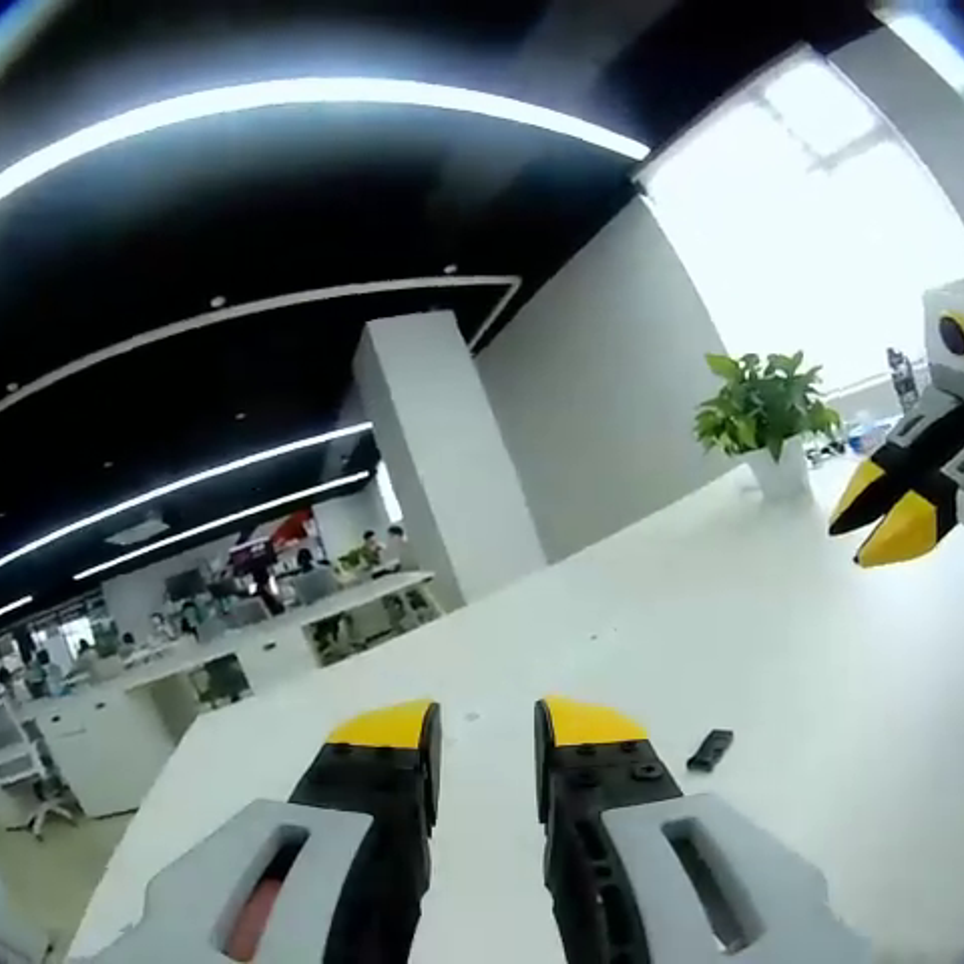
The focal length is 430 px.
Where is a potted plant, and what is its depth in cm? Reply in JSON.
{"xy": [760, 412], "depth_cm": 77.7}
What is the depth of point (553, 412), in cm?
366.2
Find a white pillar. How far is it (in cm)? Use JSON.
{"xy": [444, 452], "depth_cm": 344.1}
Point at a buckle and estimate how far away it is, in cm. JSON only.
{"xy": [709, 750], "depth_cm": 23.1}
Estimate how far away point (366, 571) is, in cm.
441.1
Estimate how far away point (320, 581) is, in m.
3.774
